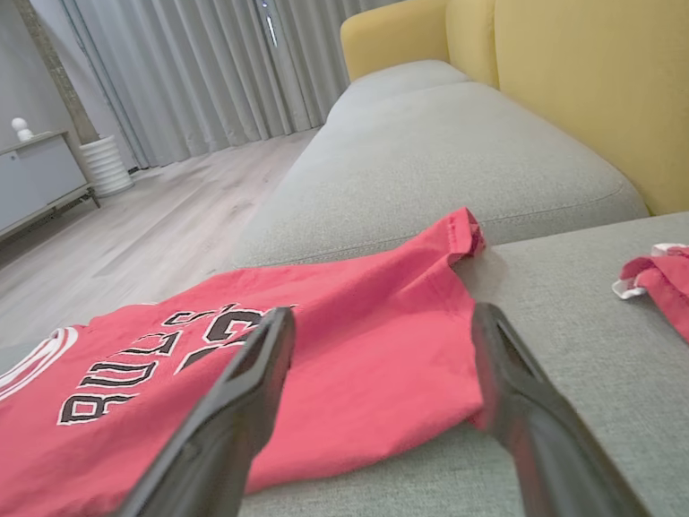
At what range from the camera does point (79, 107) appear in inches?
120.38

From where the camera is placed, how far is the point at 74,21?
3.450 m

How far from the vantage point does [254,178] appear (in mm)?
2503

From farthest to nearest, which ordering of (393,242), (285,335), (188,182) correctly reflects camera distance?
(188,182) → (393,242) → (285,335)

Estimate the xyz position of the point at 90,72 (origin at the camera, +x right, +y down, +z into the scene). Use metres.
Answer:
(-1.959, -1.437, 3.590)

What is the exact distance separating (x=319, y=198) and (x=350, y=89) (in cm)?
163.8

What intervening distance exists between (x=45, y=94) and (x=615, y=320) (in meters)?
3.738

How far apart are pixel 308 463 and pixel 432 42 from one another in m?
2.634

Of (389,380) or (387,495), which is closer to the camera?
(387,495)

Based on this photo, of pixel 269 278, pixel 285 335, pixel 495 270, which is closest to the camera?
pixel 285 335

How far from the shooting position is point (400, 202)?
1.888 feet

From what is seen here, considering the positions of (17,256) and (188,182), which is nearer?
(17,256)

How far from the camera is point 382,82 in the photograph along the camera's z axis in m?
1.944

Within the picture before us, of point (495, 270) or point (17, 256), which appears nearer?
point (495, 270)

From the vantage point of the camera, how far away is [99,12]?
3.409m

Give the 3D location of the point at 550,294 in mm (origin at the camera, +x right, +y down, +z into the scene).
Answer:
(135, 23, 279)

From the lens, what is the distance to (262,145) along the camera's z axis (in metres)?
3.448

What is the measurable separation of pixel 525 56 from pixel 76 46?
12.012ft

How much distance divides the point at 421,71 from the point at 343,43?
840 millimetres

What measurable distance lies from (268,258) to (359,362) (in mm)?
346

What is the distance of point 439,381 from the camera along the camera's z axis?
0.212 meters

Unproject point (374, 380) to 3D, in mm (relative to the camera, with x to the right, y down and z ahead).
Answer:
(16, 65, 232)

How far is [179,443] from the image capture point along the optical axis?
71mm
